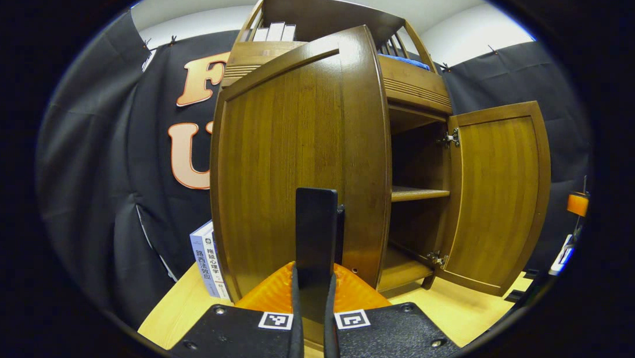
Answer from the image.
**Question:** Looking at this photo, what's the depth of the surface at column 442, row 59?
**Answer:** 123.8 cm

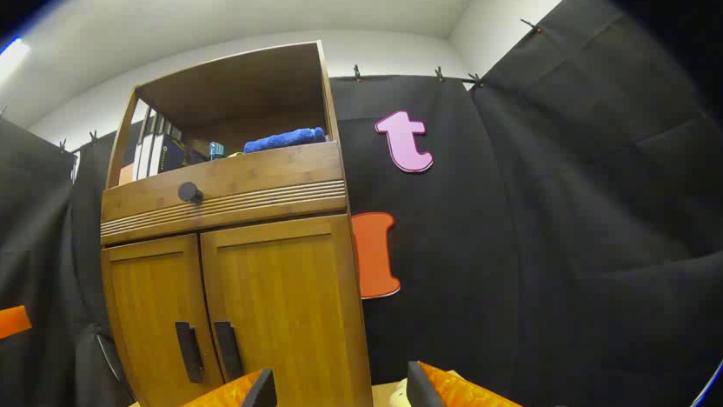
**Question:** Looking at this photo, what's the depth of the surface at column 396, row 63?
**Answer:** 141.7 cm

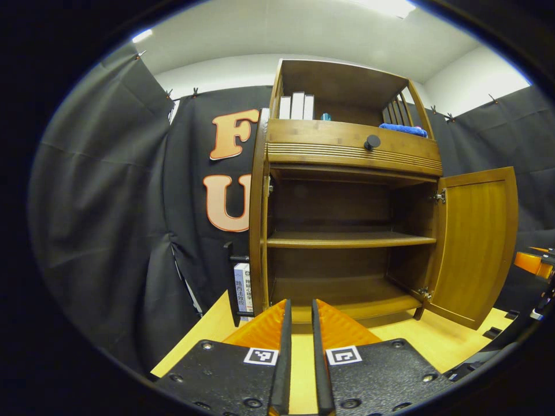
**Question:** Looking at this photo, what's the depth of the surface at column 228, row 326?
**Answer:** 50.8 cm

